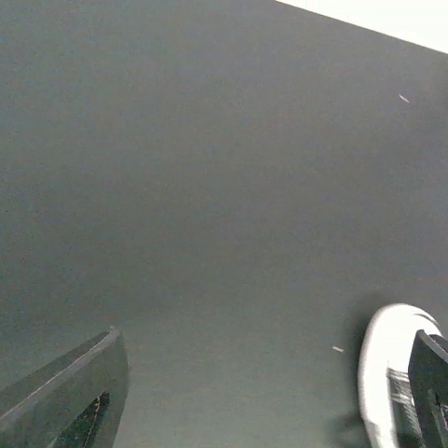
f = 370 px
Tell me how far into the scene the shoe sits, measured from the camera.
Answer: about 253mm
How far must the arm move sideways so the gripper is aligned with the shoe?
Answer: right: 82mm
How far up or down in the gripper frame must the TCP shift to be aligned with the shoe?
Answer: down: 150mm
